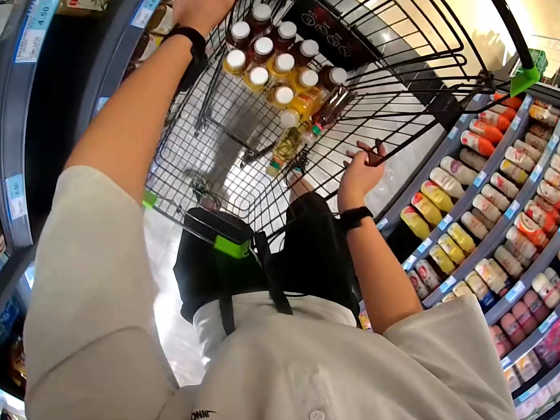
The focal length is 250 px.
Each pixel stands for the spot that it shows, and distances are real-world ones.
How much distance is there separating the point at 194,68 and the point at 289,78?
322mm

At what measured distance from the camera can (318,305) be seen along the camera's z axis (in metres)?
0.526

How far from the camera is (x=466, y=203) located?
951 mm

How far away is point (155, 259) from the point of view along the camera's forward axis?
5.694ft

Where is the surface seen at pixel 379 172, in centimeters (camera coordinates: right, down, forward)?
(19.3, -7.2, 44.8)

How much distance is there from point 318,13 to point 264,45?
141mm

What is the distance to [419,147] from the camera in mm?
1316

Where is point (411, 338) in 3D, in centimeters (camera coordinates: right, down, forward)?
(16.7, 17.2, 25.7)

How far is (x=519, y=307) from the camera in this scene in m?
0.588

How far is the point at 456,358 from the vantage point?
0.650 ft

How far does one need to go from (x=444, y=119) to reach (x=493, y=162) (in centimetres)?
51.1

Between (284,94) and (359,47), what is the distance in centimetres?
21.0

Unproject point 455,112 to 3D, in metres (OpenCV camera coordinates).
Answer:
(1.089, -0.610, 1.167)

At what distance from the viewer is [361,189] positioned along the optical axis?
438mm

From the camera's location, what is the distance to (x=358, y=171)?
43.9 centimetres

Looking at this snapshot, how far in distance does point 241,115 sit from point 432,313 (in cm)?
69.6

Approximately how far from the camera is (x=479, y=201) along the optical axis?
0.900 metres

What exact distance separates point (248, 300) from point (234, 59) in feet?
1.737
